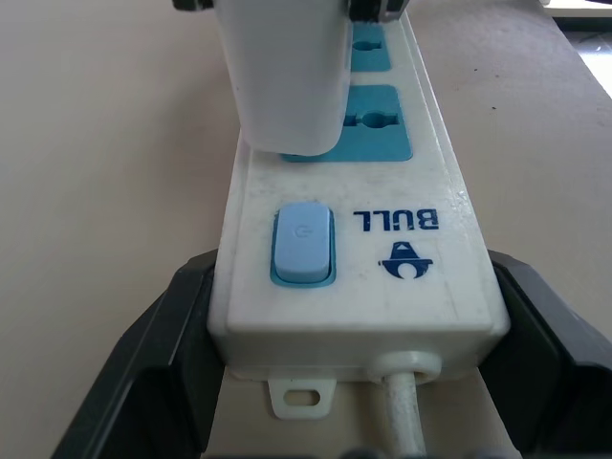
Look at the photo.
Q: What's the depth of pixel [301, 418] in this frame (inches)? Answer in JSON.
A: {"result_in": 3.4}
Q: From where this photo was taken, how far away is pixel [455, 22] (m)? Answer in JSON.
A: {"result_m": 0.204}
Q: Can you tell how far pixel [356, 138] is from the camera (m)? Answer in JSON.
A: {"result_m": 0.099}
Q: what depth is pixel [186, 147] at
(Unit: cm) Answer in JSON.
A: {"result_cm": 14.1}
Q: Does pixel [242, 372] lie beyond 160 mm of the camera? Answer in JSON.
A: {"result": false}
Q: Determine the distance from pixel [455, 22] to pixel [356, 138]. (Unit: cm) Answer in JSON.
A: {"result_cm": 15.5}
